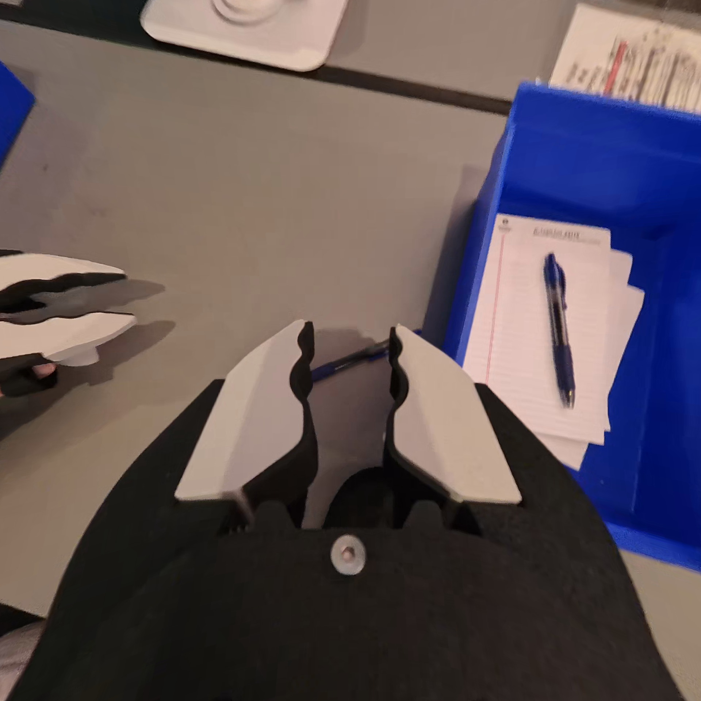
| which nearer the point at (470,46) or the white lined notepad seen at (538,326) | The white lined notepad seen at (538,326). |
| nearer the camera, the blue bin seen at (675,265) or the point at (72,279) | The point at (72,279). |
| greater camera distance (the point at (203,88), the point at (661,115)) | The point at (203,88). |
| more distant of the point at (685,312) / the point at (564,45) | The point at (564,45). |
